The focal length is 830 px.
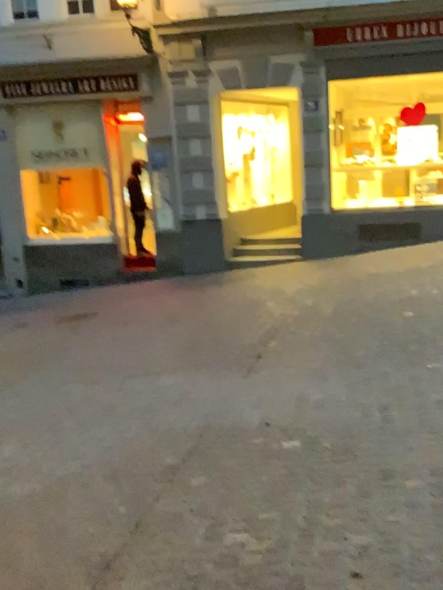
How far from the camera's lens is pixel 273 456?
418cm

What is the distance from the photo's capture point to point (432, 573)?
8.57 ft

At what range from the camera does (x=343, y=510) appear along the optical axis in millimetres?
3289

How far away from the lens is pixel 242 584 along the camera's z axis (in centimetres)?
280

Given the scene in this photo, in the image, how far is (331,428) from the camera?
14.7 ft

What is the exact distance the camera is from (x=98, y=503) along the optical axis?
3931 mm
